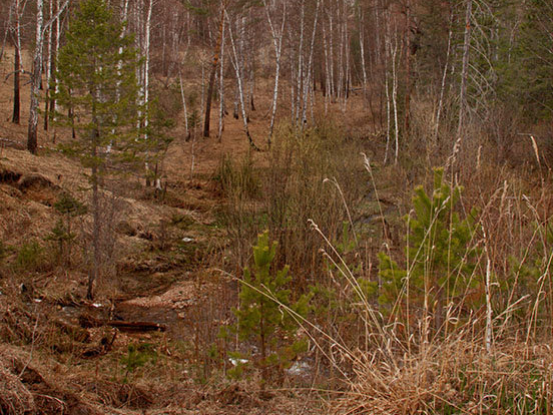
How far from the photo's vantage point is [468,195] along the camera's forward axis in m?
10.3

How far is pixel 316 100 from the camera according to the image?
1556 inches

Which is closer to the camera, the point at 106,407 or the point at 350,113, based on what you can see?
the point at 106,407

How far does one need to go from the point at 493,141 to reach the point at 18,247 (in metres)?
13.7

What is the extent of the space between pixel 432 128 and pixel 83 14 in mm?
8299

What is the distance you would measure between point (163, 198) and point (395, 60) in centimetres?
918

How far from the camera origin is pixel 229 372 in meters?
6.76

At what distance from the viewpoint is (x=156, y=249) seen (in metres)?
15.4

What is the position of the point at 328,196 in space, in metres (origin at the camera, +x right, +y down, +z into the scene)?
(1.17, -0.27, 13.74)

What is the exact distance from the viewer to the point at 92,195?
13.6 m

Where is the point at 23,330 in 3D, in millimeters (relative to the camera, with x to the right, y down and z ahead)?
(-3401, 1619, 8601)

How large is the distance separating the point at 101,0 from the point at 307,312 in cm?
854

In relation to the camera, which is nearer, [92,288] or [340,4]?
[92,288]

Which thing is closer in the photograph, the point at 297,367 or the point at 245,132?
the point at 297,367

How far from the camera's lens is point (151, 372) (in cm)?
788

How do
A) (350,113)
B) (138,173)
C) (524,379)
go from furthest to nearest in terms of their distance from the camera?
(350,113) > (138,173) > (524,379)

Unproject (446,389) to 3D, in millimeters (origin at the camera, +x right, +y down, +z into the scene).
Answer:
(789, 830, 2914)

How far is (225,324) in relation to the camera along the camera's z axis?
300 inches

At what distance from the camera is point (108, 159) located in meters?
15.2

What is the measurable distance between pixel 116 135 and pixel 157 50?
95.0 ft

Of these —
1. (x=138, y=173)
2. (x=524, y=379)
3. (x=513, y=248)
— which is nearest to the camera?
(x=524, y=379)

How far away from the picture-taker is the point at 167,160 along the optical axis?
24.0 metres

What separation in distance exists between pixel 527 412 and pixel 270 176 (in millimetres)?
13099
